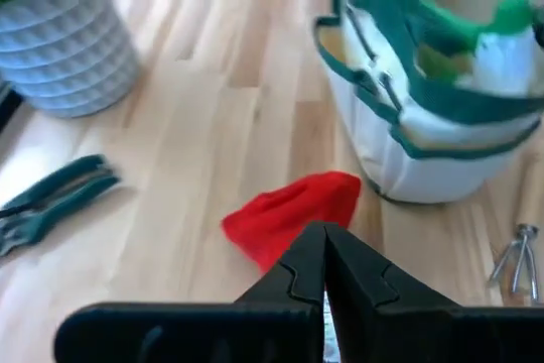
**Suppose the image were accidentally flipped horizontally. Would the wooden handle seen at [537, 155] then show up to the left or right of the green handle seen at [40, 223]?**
left

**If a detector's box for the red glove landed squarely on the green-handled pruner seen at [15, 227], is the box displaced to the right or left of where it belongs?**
left

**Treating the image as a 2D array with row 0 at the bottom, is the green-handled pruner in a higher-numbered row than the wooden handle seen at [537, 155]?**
no

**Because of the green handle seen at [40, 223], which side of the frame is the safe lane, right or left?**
right

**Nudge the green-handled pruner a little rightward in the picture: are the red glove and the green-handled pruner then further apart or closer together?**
closer together

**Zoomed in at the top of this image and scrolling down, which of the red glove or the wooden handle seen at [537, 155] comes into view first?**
the wooden handle

